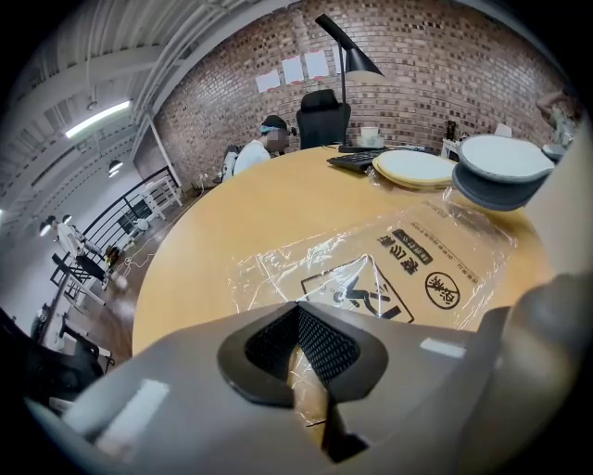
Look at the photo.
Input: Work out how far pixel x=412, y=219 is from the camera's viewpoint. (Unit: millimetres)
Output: 156mm.
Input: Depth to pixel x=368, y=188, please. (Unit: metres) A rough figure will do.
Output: 0.24m.
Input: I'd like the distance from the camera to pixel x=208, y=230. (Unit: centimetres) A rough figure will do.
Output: 24cm.
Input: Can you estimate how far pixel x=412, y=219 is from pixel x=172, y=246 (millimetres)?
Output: 414mm.
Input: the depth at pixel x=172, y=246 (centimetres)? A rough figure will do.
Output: 23cm.
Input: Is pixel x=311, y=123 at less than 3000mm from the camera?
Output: Yep.
